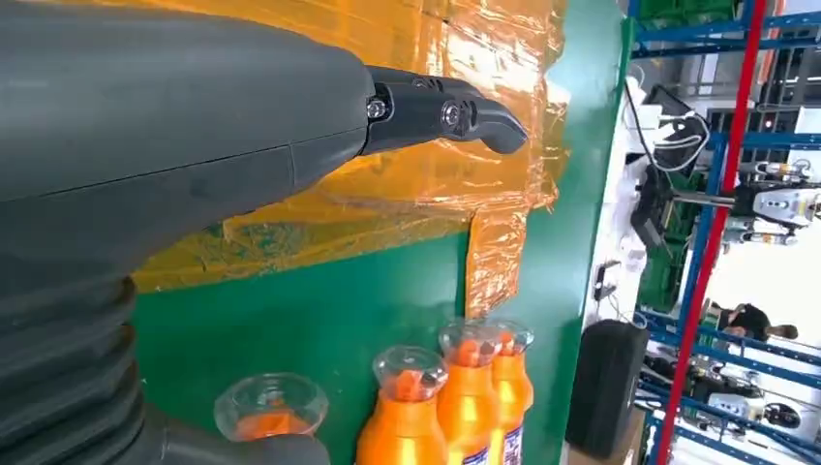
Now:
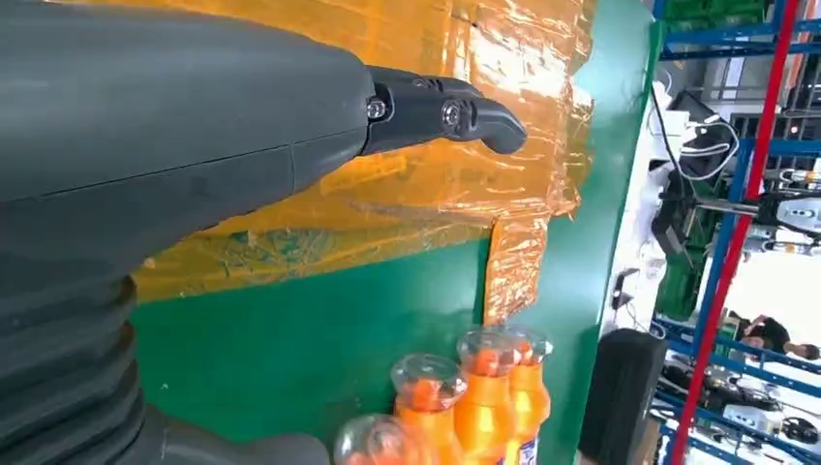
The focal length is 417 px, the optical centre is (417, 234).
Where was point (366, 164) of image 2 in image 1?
hidden
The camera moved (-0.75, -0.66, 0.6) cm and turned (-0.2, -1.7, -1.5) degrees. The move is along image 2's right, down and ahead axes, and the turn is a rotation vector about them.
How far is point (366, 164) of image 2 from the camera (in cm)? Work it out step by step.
Same point in image 1: hidden, so can't triangulate
Estimated depth ~ 27.1 cm
